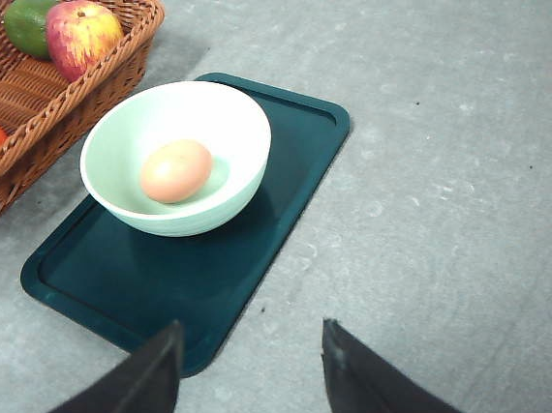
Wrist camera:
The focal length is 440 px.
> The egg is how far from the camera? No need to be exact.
~0.33 m
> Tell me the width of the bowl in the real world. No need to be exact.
~0.13 m
